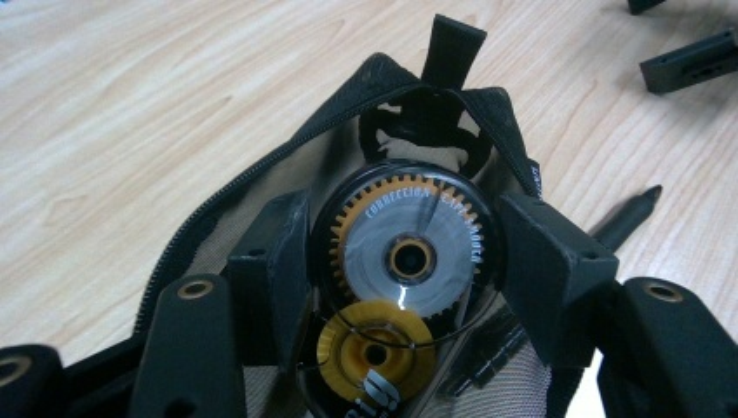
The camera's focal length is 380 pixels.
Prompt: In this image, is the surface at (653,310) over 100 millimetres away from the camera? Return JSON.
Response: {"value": false}

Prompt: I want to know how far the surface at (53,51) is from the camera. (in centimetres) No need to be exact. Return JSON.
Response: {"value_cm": 24}

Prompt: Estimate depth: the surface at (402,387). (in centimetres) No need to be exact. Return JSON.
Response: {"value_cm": 9}

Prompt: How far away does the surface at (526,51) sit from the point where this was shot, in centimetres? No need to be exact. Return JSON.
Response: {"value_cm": 25}

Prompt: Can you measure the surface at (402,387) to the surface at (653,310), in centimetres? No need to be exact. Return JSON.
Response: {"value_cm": 5}

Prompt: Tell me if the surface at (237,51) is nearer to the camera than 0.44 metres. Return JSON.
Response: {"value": true}

